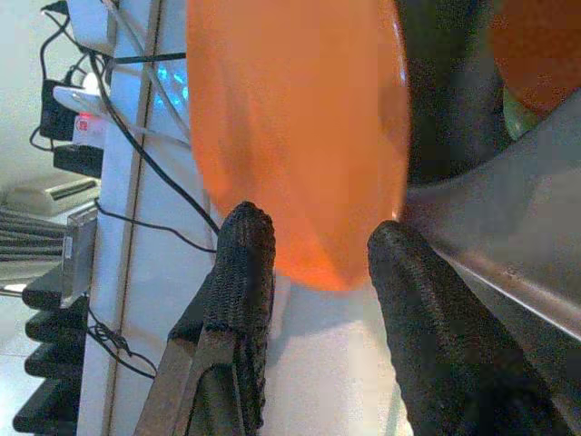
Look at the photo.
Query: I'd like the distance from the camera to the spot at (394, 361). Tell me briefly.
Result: Seen from the camera, the spot at (394, 361) lies at a depth of 8.3 centimetres.
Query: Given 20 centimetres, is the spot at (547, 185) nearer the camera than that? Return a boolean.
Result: True
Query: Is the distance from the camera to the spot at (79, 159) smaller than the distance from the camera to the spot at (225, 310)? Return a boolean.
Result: False
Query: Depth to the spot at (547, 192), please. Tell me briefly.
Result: From the viewpoint of this photo, the spot at (547, 192) is 8.4 centimetres away.
